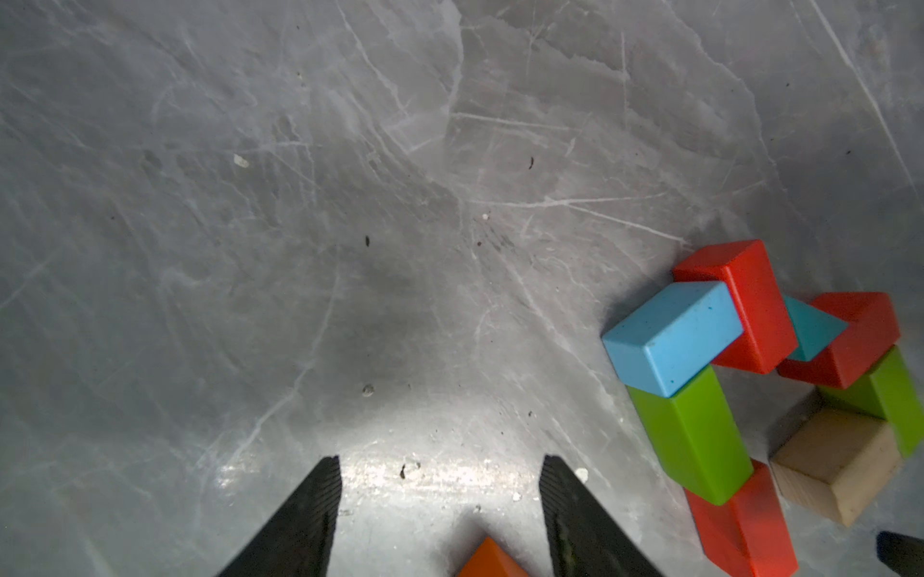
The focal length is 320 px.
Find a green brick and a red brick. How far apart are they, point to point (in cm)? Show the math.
Green brick: pixel (691, 429), depth ≈ 15.4 cm
Red brick: pixel (736, 263), depth ≈ 16.1 cm
Difference in the image plane ≈ 8.0 cm
Depth difference = 16.1 − 15.4 = 0.7 cm
Total distance = √(difference in the image plane² + depth difference²) = √(8.0² + 0.7²) = 8.0 cm
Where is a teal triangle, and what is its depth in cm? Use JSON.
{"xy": [819, 327], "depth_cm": 17.6}
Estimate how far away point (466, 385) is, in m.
0.15
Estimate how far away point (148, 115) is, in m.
0.12
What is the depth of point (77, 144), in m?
0.12
